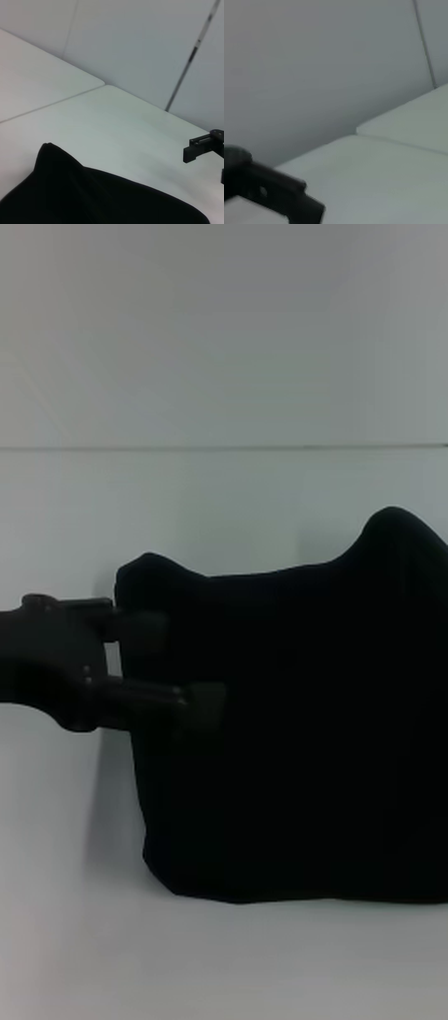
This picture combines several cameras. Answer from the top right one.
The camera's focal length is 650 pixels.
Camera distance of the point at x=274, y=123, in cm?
92.5 cm
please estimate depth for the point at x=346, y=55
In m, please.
0.967 m
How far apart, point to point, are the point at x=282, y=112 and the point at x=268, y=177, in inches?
19.6 in
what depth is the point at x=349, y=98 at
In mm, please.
980 mm
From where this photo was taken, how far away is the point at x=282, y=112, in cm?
93.0 cm
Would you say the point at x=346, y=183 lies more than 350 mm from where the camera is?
Yes
